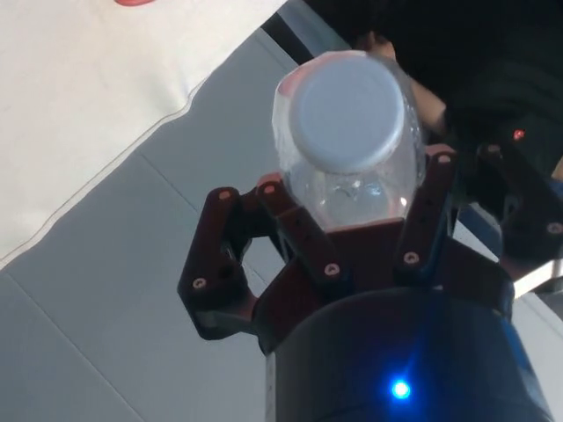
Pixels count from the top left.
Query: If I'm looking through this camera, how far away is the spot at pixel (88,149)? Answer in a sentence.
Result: Relative to the camera, the spot at pixel (88,149) sits at a depth of 53.3 centimeters.
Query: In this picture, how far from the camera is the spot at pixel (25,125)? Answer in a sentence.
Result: The z-distance from the camera to the spot at pixel (25,125) is 42.3 centimeters.
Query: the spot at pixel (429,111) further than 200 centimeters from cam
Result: No.
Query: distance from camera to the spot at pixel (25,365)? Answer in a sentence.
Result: From where the picture was taken, the spot at pixel (25,365) is about 113.5 centimeters away.
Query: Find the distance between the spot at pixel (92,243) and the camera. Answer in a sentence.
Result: The estimated depth of the spot at pixel (92,243) from the camera is 116.3 centimeters.
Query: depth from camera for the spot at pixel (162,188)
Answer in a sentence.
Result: Seen from the camera, the spot at pixel (162,188) lies at a depth of 116.9 centimeters.
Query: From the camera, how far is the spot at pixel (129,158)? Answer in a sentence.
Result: Seen from the camera, the spot at pixel (129,158) lies at a depth of 118.8 centimeters.
